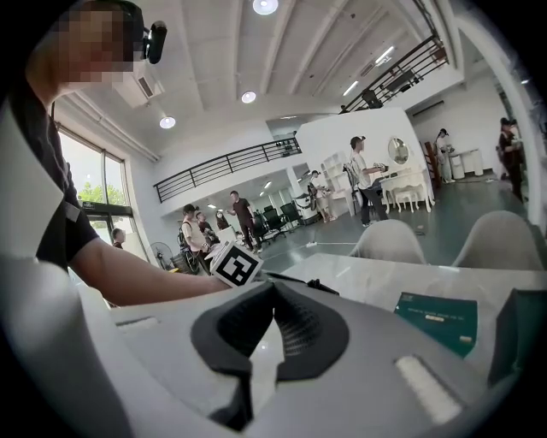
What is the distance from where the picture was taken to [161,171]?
410.4cm

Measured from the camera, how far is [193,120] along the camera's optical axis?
13.946 feet

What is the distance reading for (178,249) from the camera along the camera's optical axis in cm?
428.5

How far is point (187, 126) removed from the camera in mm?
4225

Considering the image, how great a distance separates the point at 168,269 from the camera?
10.703 ft

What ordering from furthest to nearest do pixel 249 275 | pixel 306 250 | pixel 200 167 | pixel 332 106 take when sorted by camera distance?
pixel 332 106 > pixel 200 167 > pixel 306 250 > pixel 249 275

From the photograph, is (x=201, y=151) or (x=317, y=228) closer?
(x=317, y=228)

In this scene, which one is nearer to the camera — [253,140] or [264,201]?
[253,140]

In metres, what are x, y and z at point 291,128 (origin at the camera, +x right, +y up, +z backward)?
(1.049, 5.616, -7.113)

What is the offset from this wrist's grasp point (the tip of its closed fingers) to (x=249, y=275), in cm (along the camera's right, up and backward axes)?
(-3.3, -4.3, -9.5)

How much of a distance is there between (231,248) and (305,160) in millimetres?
6011

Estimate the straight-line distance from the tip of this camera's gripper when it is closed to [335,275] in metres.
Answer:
0.479

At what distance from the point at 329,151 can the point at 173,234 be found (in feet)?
21.447

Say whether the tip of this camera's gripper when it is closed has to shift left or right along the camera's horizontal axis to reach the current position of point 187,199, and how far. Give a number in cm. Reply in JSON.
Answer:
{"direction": "left", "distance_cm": 324.7}

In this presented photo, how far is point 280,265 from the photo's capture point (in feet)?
8.079

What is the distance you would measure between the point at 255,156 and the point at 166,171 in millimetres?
3751

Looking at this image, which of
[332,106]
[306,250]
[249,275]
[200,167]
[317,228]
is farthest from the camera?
[332,106]

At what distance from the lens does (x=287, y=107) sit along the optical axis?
5.380m

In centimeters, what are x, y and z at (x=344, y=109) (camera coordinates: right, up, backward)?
(305.5, 475.1, -425.0)

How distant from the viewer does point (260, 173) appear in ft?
16.407

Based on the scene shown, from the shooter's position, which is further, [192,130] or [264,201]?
[264,201]

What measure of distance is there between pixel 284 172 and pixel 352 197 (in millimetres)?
3281

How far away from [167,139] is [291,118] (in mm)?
6284

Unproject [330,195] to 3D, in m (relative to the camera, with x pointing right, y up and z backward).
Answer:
(1.908, 0.776, -4.153)

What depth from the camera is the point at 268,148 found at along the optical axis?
17.029 ft

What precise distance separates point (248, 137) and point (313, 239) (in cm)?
496.2

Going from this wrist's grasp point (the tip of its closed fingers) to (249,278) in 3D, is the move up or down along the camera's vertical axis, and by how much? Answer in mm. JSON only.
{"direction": "down", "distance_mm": 47}
